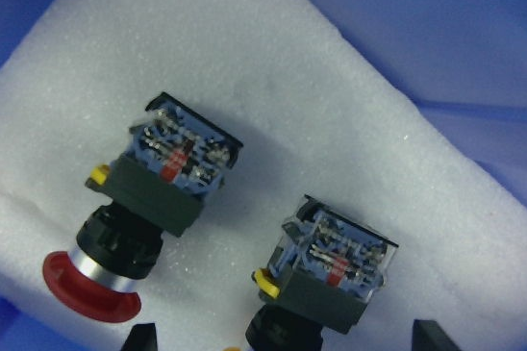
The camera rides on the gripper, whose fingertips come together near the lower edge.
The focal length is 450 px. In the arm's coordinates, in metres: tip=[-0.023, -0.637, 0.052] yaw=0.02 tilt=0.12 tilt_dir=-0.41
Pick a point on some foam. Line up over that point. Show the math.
Foam: at (200, 24)
Spot straight below the gripper: (275, 319)
Error right in the image ~ -0.025 m
Error up in the image ~ 0.114 m
Image right, in the arm's axes = (cos(yaw), sin(yaw)) = (cos(0.02), sin(0.02)) = (1.000, 0.020)
Image up, in the arm's axes = (-sin(yaw), cos(yaw)) = (-0.020, 1.000)
Move = error right * image right + error up * image up = -0.025 * (1.000, 0.020) + 0.114 * (-0.020, 1.000) = (-0.027, 0.114) m
New position = tip + move = (-0.023, -0.637) + (-0.027, 0.114) = (-0.050, -0.523) m
Distance to move = sqrt((-0.027)**2 + 0.114**2) = 0.117 m
Lined up already (within 0.02 m)? 0.117 >= 0.02, so no
